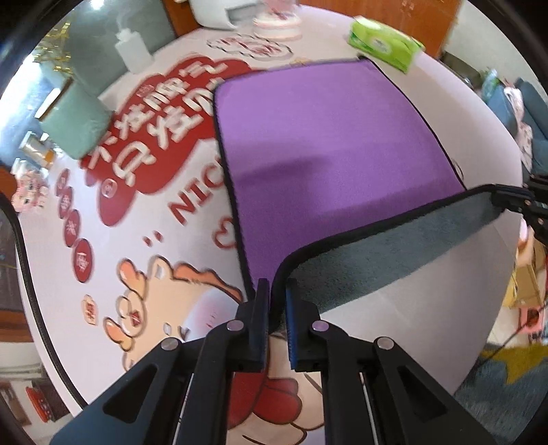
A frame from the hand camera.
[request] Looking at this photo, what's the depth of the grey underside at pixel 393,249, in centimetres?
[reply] 14.8 cm
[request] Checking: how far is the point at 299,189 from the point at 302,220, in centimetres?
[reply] 3.1 cm
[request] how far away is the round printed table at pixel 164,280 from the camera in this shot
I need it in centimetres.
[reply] 18.5 cm
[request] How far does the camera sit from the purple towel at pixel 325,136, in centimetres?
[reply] 21.1 cm
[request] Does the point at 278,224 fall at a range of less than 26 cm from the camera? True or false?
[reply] True
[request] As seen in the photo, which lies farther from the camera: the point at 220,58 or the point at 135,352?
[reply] The point at 220,58
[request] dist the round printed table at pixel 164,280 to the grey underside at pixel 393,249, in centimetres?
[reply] 20.9 cm
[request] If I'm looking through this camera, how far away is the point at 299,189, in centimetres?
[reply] 19.6 cm
